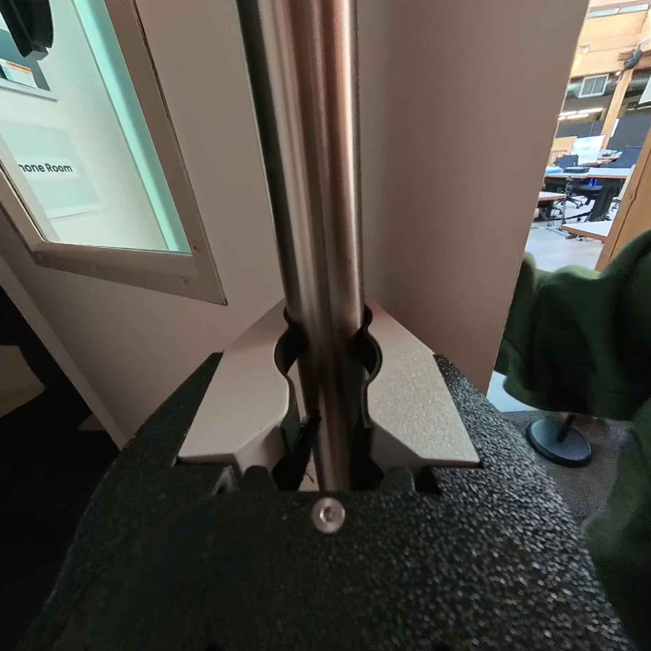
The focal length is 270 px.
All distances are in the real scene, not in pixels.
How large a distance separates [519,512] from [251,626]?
5.1 cm

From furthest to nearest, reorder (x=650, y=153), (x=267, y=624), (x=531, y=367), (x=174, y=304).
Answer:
(x=650, y=153), (x=174, y=304), (x=531, y=367), (x=267, y=624)

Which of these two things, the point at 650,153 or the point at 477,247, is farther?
the point at 650,153

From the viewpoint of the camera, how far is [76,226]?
71.0cm

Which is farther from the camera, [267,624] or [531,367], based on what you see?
[531,367]

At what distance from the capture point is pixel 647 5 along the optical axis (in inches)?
164.94

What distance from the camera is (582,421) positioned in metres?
1.39

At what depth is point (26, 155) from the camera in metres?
0.61

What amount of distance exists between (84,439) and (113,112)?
1263 mm

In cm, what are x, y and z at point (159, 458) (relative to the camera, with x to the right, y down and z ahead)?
(-3.8, 3.0, 6.2)

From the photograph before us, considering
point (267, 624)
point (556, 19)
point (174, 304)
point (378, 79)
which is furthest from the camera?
point (174, 304)

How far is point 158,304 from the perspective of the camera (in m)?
0.36

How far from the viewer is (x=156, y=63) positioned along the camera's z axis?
0.18 metres

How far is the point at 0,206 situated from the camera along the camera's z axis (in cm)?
42.5

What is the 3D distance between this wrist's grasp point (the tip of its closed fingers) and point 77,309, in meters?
0.60

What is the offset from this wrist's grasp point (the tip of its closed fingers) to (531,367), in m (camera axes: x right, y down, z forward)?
(0.210, 0.058, 0.126)

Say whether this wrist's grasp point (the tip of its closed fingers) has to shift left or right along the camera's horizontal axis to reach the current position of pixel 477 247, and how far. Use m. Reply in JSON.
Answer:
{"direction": "right", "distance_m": 0.070}

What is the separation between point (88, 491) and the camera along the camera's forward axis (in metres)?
0.92

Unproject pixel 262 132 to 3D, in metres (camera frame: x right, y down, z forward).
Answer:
(-0.018, -0.056, 0.079)

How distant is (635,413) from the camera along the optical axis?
8.81 inches

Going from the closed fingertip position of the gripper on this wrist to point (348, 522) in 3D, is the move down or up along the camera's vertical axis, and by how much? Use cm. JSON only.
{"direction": "down", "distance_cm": 5.0}

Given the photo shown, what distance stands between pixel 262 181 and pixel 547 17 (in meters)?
0.15

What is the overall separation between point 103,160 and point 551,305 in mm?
1079

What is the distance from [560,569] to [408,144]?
141 millimetres

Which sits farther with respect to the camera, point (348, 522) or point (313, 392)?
point (313, 392)

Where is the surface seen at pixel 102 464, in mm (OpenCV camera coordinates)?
(-845, 527, 1034)

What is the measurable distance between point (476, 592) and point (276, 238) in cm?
9.7
